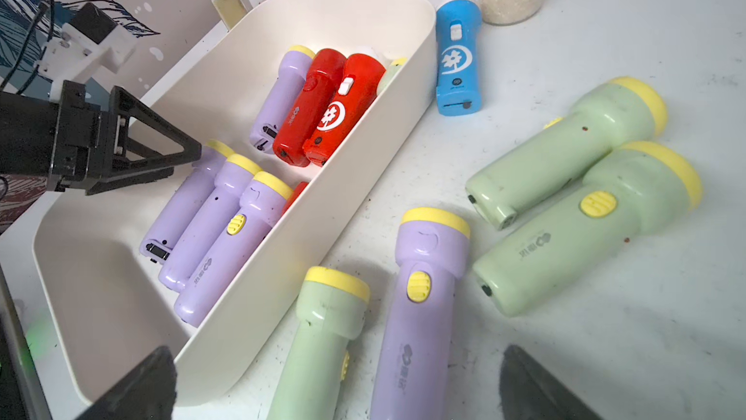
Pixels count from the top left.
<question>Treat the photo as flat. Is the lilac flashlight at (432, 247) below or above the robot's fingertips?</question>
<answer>above</answer>
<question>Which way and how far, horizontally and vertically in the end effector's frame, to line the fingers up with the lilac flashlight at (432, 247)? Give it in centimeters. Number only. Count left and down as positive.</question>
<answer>[-5.5, 3.4]</answer>
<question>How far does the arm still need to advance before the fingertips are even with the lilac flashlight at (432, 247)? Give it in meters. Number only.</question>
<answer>0.094</answer>
